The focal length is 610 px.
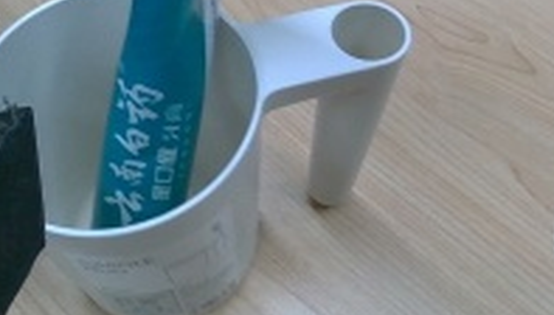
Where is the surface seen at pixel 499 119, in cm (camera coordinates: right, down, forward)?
(9.4, -1.7, 26.3)

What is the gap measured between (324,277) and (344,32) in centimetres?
10.1

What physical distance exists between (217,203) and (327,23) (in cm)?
5.6

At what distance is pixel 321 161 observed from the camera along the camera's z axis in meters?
0.21

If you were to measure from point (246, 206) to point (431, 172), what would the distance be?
106mm

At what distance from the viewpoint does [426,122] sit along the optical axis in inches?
10.33

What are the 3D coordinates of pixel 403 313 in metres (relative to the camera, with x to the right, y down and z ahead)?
(0.044, 0.055, 0.225)

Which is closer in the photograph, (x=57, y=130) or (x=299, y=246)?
(x=57, y=130)

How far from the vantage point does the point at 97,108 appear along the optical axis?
0.655 feet

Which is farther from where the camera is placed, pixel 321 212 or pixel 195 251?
pixel 321 212

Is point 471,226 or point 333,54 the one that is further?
point 471,226

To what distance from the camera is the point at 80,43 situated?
0.594 feet

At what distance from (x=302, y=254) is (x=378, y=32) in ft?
0.33

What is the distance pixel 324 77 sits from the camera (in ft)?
0.50

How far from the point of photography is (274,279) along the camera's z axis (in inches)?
9.06

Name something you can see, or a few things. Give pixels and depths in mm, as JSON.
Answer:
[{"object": "cup", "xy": [161, 268], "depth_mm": 162}, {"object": "looped side handle", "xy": [352, 80], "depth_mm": 159}]

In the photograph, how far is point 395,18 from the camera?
6.38 inches

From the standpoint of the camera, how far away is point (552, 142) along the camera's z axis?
25.8cm
